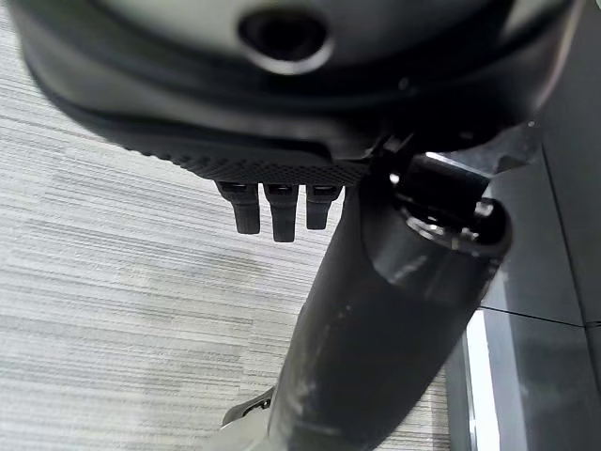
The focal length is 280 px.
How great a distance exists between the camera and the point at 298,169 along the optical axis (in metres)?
0.075

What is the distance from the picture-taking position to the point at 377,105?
5.4cm

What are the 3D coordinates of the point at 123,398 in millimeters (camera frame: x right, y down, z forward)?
(-330, 280, 491)

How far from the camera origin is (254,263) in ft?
2.131

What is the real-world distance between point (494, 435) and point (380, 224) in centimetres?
65.2

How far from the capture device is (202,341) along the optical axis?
56.1 cm

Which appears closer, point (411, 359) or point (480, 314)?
point (411, 359)

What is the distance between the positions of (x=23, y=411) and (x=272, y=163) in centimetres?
65.8

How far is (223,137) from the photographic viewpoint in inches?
2.42

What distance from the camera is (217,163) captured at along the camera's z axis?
0.241 ft

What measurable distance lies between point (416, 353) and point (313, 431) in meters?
0.047

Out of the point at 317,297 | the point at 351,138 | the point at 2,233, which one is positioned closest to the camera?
the point at 351,138

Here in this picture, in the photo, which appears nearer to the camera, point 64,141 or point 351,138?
point 351,138

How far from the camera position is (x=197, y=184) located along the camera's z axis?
0.678 m

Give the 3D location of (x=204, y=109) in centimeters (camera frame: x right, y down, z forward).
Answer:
(-2.2, -2.5, 5.6)

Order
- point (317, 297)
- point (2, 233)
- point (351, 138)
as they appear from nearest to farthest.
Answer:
point (351, 138) → point (317, 297) → point (2, 233)

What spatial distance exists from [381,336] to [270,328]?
57.5 centimetres

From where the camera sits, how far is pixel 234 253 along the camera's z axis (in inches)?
25.41

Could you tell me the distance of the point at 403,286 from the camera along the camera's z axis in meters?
0.066

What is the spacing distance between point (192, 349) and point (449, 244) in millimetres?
597

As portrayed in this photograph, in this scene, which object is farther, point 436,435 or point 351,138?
point 436,435

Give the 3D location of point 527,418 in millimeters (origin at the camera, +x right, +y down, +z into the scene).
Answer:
(394, 339, 529)

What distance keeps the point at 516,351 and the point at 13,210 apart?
1.027m
